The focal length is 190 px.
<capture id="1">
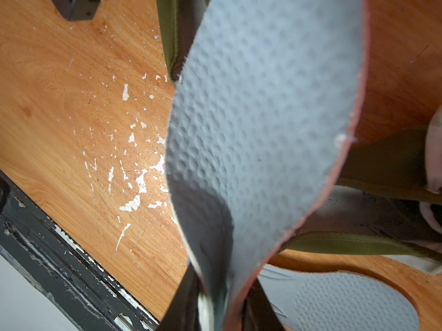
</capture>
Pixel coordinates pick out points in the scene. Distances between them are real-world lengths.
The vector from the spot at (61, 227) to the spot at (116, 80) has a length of 23.4 centimeters.
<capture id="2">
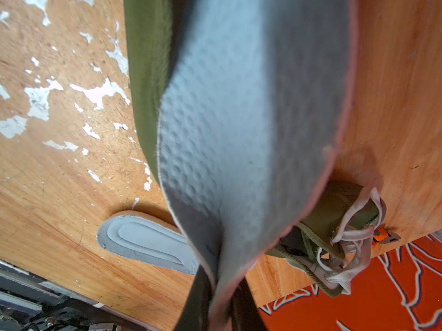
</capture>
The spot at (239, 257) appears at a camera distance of 7.6 centimeters.
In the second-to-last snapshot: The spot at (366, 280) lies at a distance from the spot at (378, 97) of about 17.4 centimeters.
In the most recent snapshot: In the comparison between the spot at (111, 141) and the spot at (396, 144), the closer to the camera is the spot at (111, 141).
